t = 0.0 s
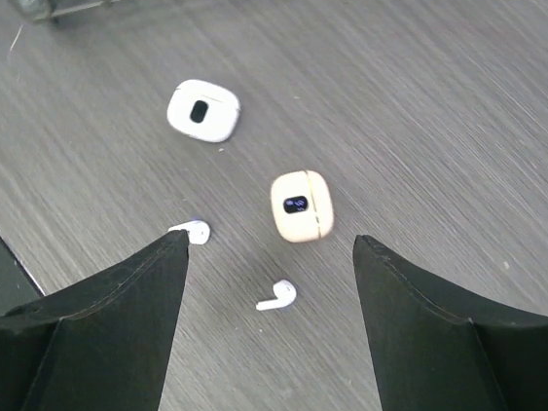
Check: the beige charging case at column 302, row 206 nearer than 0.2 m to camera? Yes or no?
no

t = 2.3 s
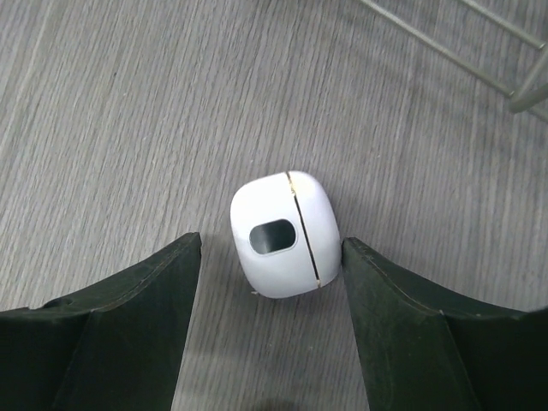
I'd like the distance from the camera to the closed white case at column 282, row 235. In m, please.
0.137 m

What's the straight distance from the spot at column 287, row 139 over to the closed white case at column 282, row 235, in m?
0.054 m

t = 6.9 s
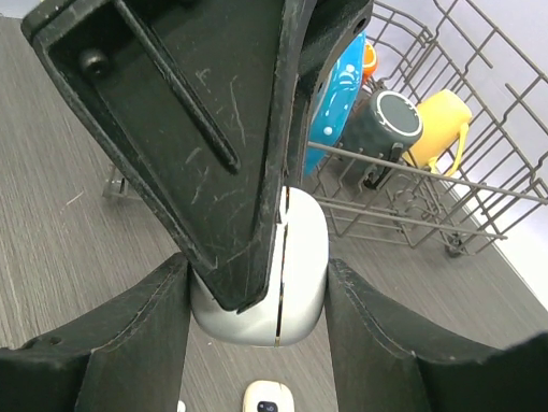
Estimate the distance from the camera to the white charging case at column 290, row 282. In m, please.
0.128 m

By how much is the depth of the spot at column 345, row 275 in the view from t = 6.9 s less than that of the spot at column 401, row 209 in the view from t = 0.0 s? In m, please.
0.188 m

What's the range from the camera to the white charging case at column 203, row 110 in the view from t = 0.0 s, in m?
0.287 m

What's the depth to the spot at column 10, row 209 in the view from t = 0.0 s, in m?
0.291 m

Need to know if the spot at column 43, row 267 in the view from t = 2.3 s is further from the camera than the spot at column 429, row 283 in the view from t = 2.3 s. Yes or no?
yes

